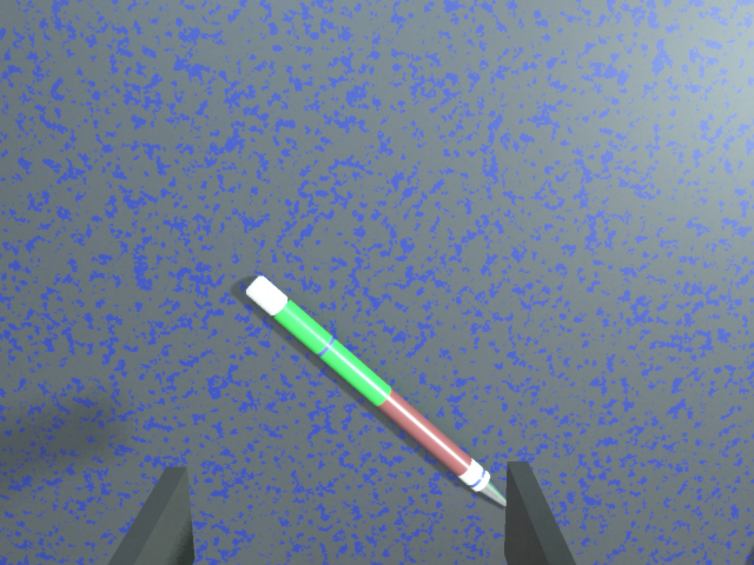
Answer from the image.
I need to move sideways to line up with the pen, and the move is 0.5 cm to the right.
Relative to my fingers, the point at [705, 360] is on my right.
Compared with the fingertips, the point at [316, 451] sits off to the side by 1.6 cm to the left.
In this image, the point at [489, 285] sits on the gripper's right.
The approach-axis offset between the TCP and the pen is 10.4 cm.
